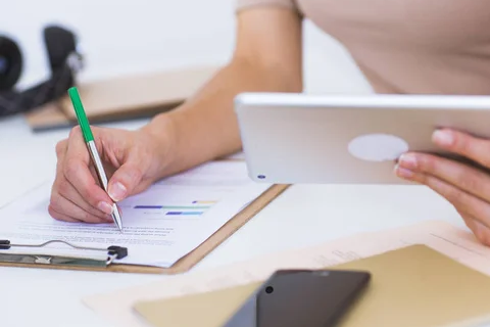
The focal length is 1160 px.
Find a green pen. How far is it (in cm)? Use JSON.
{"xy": [93, 149], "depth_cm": 89.1}
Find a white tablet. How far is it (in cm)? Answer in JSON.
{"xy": [359, 132], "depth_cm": 78.5}
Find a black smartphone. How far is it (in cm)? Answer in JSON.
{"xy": [294, 309], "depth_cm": 71.3}
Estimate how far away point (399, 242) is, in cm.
82.5
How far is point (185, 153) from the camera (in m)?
1.016
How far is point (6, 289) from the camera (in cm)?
80.9
